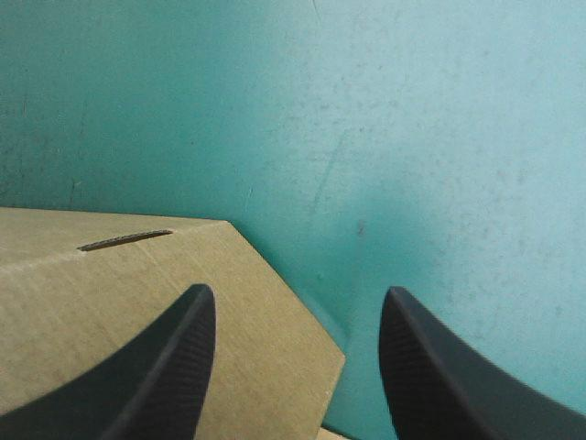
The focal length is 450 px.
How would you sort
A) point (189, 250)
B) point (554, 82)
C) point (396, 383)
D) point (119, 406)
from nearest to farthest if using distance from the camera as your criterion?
point (119, 406) < point (396, 383) < point (189, 250) < point (554, 82)

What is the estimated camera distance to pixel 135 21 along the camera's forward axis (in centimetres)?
29.5

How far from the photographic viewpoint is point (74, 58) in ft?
0.999

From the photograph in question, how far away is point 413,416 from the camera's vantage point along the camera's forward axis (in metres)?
0.094

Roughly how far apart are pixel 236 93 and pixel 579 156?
0.195m

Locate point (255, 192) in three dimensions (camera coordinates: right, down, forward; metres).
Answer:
(-0.022, -0.004, 0.279)

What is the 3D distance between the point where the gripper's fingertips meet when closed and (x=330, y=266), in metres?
0.149

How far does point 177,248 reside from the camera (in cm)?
19.9

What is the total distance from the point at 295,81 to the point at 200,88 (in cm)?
6.1

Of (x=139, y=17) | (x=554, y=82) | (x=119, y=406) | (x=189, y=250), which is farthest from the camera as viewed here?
(x=139, y=17)

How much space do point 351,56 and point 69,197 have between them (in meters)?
0.205

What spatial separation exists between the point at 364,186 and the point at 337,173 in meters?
0.018

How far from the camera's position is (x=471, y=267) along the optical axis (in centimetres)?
25.3

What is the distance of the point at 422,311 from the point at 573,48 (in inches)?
8.27

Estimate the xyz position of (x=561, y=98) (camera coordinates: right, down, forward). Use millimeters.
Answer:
(143, -53, 243)

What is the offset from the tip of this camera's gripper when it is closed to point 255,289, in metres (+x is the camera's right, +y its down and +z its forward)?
(-0.020, 0.014, 0.109)

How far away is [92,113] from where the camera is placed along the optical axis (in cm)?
30.2

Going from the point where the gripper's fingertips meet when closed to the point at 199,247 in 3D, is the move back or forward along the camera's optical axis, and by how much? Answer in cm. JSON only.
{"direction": "forward", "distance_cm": 9.4}

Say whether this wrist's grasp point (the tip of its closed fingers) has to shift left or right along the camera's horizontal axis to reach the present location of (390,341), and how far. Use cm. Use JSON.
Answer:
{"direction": "right", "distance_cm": 2.2}

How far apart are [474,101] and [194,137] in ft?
0.548

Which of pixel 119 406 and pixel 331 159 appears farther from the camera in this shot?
pixel 331 159

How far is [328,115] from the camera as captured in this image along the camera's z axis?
0.269 metres

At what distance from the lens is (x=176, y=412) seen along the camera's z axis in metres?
0.089

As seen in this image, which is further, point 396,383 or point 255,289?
point 255,289

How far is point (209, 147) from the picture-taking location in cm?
28.5

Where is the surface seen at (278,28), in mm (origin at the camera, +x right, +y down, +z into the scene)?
(-8, -103, 275)

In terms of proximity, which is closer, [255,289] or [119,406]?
[119,406]
